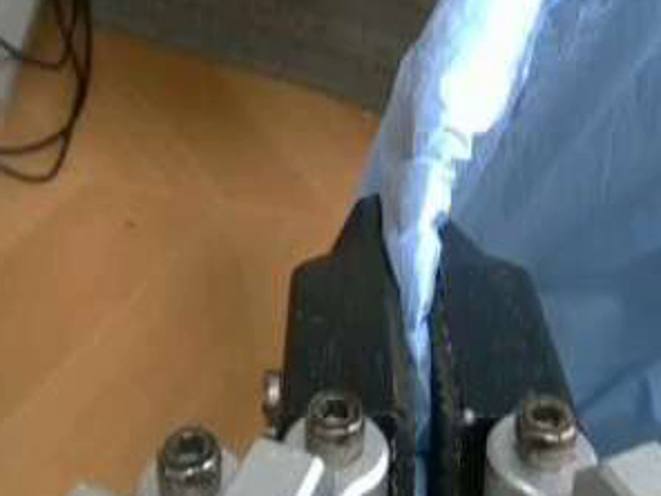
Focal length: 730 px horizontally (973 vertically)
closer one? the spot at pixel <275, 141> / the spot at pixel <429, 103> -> Going with the spot at pixel <429, 103>.
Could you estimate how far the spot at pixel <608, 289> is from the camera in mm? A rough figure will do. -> Roughly 221 millimetres from the viewpoint.
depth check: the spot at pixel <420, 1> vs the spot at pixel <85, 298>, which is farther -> The spot at pixel <420, 1> is farther.
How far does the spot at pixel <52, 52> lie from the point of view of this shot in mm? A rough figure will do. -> It's about 1045 millimetres away.
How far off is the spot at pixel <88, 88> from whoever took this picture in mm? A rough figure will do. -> The camera is 1049 millimetres from the spot at pixel <88, 88>.
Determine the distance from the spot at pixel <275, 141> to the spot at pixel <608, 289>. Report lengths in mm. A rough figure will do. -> I'd say 966 millimetres.
